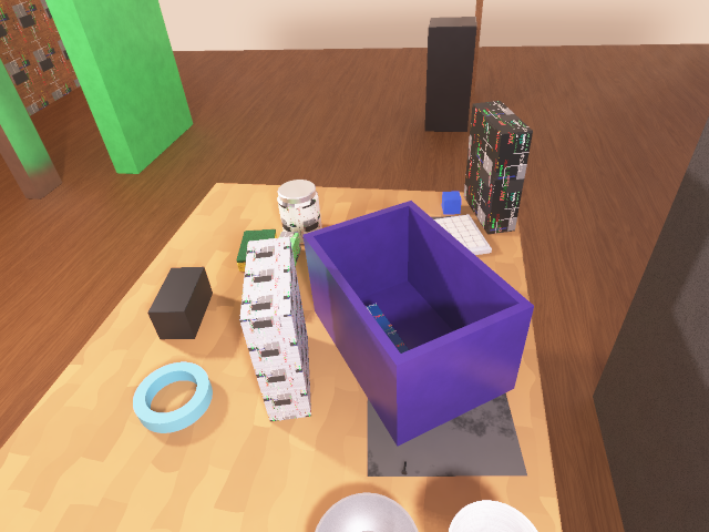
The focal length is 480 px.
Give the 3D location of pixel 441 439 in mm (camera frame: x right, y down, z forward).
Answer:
(119, 238, 654)

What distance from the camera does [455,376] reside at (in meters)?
0.616

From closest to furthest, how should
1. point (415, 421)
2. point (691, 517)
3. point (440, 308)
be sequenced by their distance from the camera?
point (415, 421) → point (440, 308) → point (691, 517)

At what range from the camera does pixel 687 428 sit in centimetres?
96.2

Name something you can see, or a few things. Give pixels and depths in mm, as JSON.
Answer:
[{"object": "jar", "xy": [299, 207], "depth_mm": 967}, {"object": "box", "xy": [181, 303], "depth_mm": 805}]

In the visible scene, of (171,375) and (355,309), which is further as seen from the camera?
(171,375)

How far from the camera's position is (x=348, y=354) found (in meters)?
0.736

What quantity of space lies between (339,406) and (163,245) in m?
1.918

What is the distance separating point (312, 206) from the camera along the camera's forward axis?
3.223 feet

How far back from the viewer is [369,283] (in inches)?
34.21

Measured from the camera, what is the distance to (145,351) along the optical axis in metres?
0.814

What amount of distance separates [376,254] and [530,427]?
0.363m

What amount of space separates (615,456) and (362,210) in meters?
0.983

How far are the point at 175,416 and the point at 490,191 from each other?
70.5 centimetres

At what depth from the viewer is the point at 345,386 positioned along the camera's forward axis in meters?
0.734

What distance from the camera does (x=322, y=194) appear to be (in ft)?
3.904

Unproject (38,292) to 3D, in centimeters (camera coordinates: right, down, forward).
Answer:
(-141.4, 11.6, 213.5)

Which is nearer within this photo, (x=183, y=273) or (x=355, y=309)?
(x=355, y=309)
